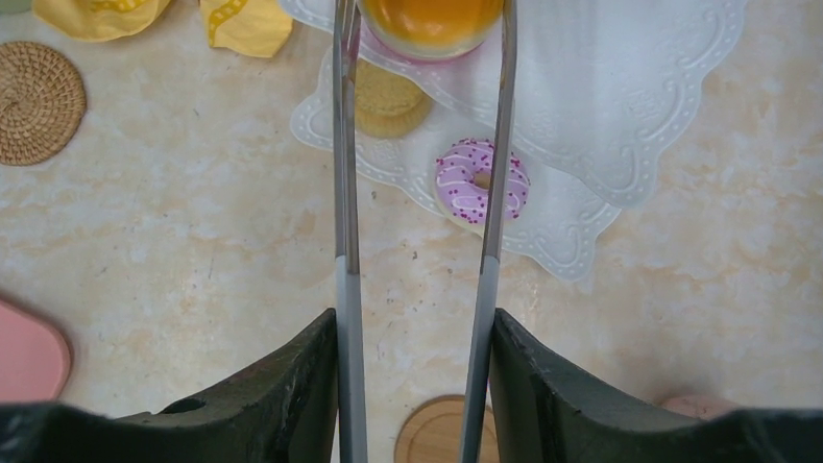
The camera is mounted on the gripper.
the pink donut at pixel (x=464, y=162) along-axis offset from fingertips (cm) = 16.9
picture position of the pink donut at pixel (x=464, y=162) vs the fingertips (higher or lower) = higher
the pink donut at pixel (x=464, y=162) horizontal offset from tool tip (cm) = 2.8 to the right
